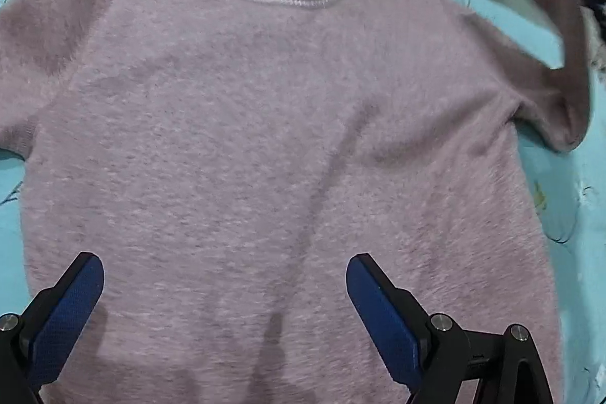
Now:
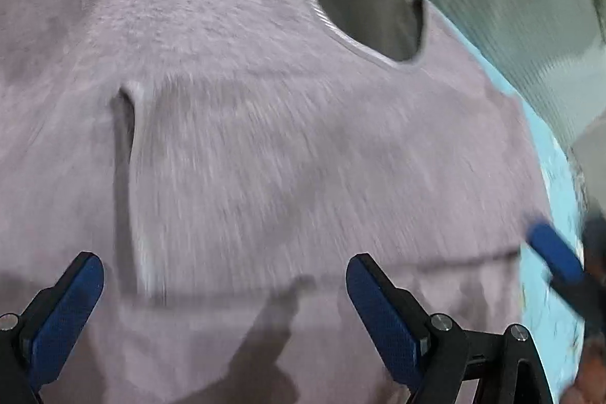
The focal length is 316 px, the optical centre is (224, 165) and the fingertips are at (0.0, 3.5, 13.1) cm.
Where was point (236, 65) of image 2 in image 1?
[173, 35]
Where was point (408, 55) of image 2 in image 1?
out of view
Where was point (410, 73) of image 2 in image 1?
[325, 3]
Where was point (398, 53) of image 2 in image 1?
out of view
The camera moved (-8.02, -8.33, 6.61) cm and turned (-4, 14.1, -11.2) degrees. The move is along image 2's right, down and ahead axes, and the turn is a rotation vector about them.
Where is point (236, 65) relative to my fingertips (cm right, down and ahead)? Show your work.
Same point in image 1: (173, 35)
Lens distortion: small
Without the rotation = (173, 35) rotated by (4, -14.1, 11.2) degrees = (118, -17)
Disparity in x = 118 − 236 = -118 px
Pixels from centre = 118 − 224 = -106 px
Depth = (focal length × move right − pixels from centre × move ahead) ÷ disparity = (316 × (-8.02) − (-106) × 6.61) ÷ (-118) = (-2534.32 − (-700.66)) ÷ (-118) = -1833.66 ÷ (-118) = 15.5 cm
Right of the camera ≈ 0.6 cm
Down from the camera ≈ -5.1 cm
Offset = (right, down, depth) − fingertips = (0.6, -5.1, 15.5) − (0.0, 3.5, 13.1) = (0.6, -8.6, 2.4) cm
Would the fingertips close on that exact spot? no
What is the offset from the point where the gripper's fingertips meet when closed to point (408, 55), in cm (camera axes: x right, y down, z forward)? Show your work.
Same point in image 1: out of view, so can't triangulate
Depth ≈ 21.0 cm
Right of the camera ≈ 14.6 cm
Down from the camera ≈ -8.8 cm
Offset = (right, down, depth) − fingertips = (14.6, -8.8, 21.0) − (0.0, 3.5, 13.1) = (14.6, -12.3, 7.9) cm
Would the fingertips close on that exact spot? no
